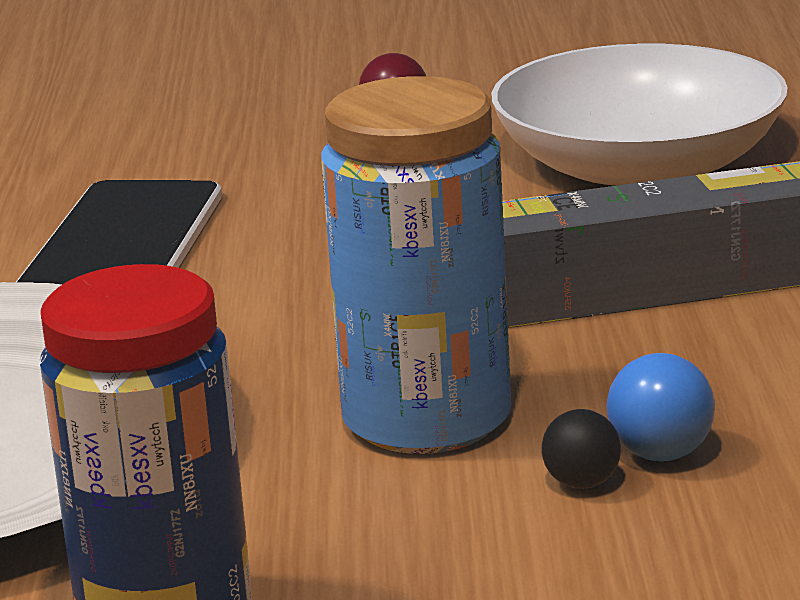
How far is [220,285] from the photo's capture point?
105.5cm

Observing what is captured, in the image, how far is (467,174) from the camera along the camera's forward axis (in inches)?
33.09

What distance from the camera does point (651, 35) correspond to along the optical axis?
1.366 m

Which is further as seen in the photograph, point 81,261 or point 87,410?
point 81,261

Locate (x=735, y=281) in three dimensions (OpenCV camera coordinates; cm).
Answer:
(15.4, -0.9, 100.6)

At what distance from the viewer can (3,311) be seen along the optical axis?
3.292ft

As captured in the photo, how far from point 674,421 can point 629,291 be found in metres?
0.158

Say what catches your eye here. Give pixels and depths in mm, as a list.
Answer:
- ball [581,448]: 838 mm

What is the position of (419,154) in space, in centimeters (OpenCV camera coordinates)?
(0.7, -5.5, 83.2)

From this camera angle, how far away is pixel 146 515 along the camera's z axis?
73.4 cm

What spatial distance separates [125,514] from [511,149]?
513 millimetres

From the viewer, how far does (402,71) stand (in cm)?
122.5

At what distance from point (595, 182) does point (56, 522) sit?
15.43 inches

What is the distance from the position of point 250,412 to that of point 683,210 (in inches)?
8.58

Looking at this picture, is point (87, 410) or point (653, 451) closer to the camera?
point (87, 410)

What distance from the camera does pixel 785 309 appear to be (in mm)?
993

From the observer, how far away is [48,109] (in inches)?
51.43
